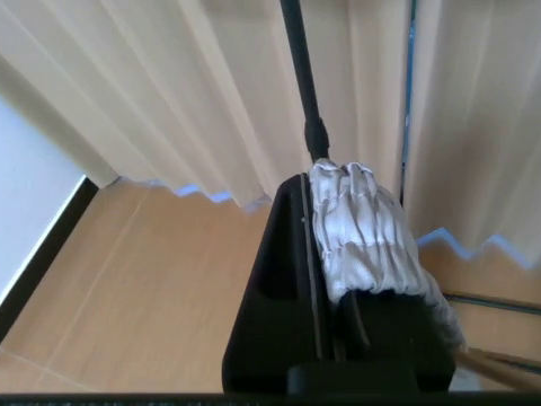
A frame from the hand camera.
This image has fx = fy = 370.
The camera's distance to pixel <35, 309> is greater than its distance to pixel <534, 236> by 53 centimetres.
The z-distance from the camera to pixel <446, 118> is 79 centimetres.
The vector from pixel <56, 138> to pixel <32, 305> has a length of 69 centimetres.
